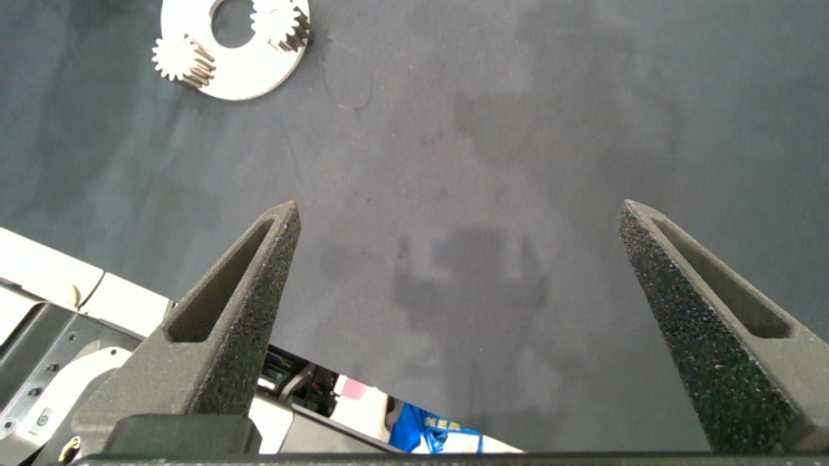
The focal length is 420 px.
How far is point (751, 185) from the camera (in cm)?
34.1
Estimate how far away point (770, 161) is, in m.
0.339
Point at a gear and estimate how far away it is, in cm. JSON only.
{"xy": [183, 58], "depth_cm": 37.4}
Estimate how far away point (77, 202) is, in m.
0.409
